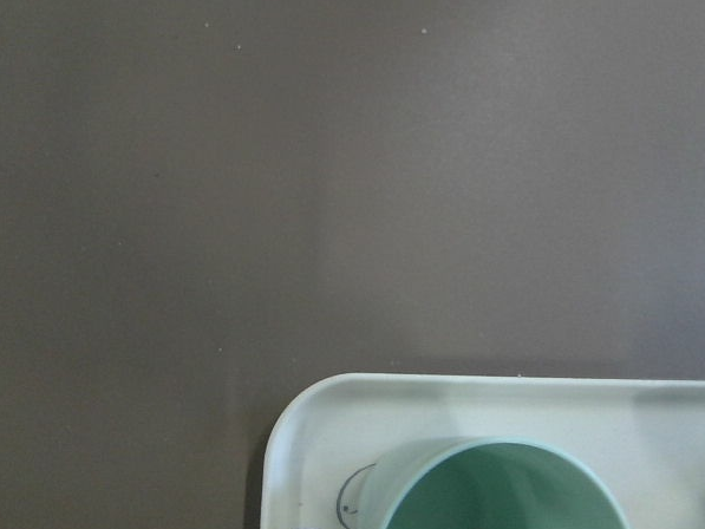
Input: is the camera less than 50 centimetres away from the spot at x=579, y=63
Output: Yes
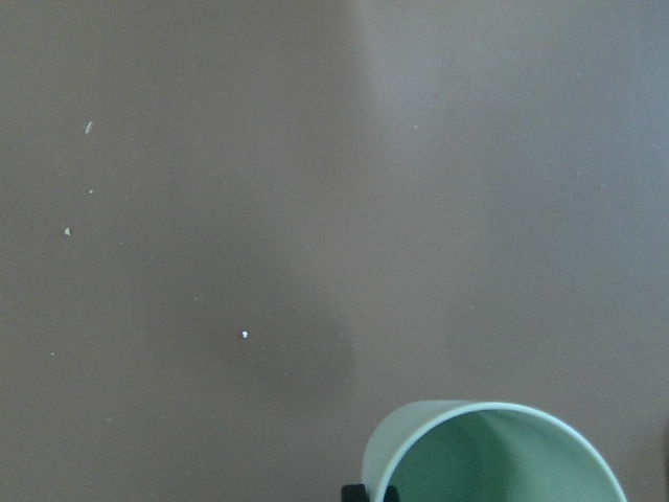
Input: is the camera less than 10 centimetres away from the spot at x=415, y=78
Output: No
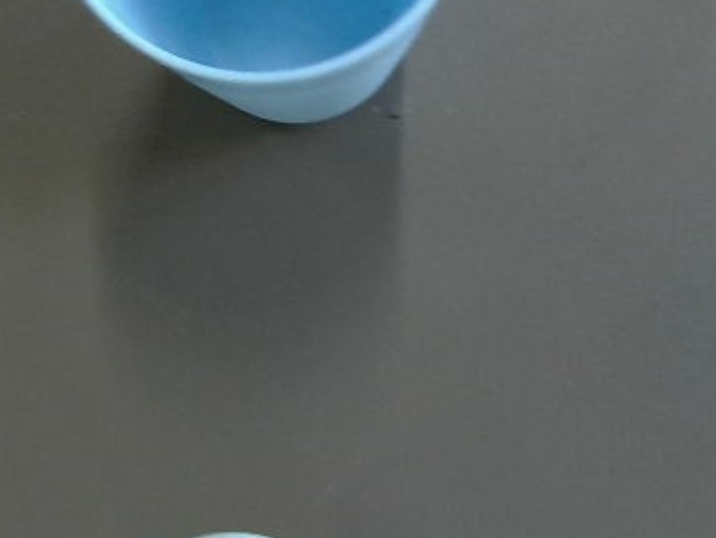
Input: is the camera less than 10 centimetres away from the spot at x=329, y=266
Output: No
